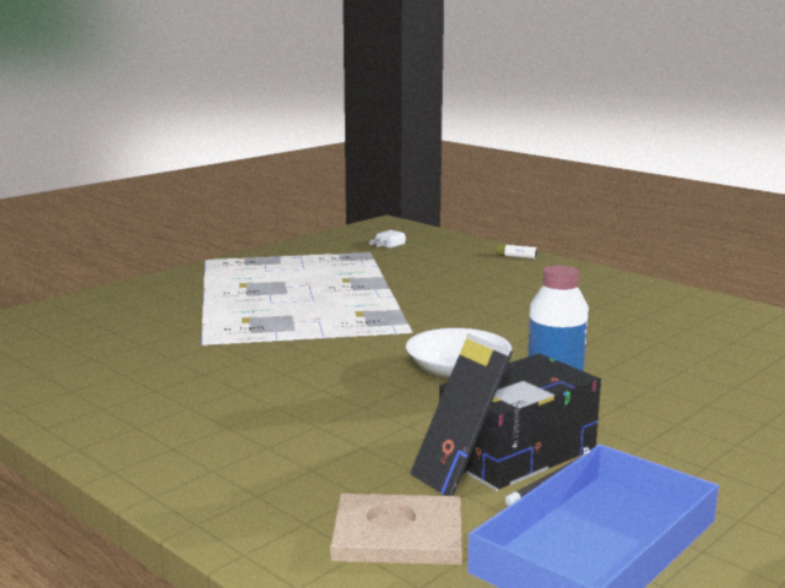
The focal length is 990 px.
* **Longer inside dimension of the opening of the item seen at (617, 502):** 152mm
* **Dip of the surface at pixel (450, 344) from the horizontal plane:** 47°
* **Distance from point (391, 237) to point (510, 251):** 157mm
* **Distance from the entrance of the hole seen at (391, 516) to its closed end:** 8mm
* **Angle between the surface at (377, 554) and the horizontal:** 89°
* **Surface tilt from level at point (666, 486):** 90°
